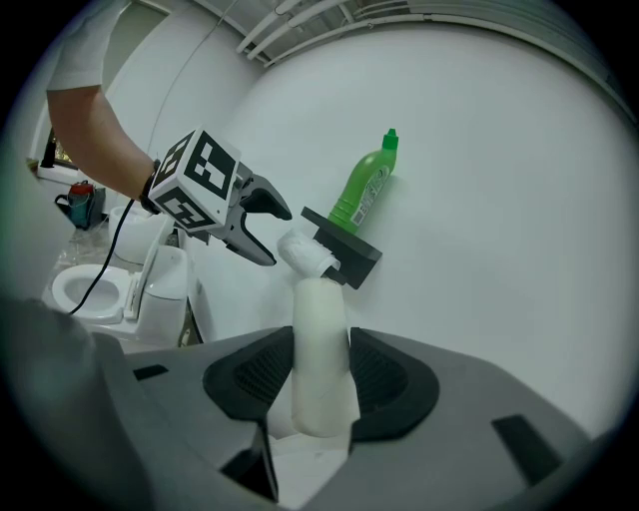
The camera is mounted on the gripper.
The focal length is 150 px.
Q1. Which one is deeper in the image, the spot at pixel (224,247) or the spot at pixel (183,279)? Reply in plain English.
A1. For the spot at pixel (183,279) versus the spot at pixel (224,247), the deeper object is the spot at pixel (224,247).

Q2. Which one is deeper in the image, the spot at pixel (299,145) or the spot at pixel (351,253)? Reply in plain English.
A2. For the spot at pixel (351,253) versus the spot at pixel (299,145), the deeper object is the spot at pixel (299,145).

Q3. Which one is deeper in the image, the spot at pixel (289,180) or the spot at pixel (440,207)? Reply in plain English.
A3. For the spot at pixel (440,207) versus the spot at pixel (289,180), the deeper object is the spot at pixel (289,180).

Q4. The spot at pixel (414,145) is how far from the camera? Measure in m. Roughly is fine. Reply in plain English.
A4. The spot at pixel (414,145) lies at roughly 0.28 meters from the camera.

